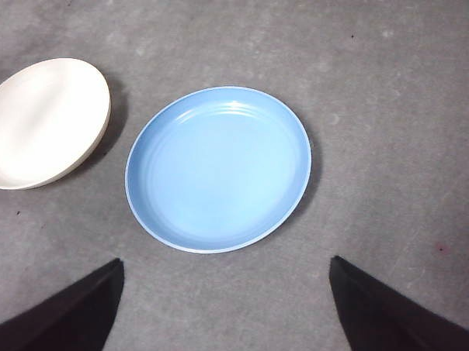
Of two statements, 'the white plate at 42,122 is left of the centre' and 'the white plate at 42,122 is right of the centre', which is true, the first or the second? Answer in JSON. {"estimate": "the first"}
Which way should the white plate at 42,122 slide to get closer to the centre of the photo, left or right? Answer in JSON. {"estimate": "right"}
